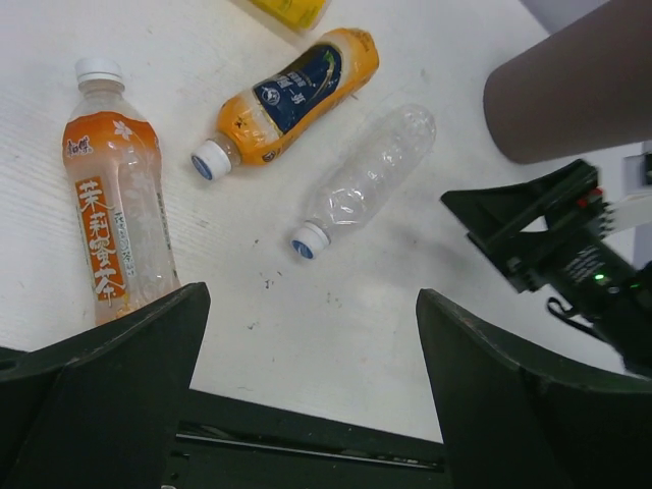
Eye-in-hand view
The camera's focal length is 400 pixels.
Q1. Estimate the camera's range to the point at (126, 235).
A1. about 26.6 cm

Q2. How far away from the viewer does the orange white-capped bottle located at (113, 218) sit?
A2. about 26.5 cm

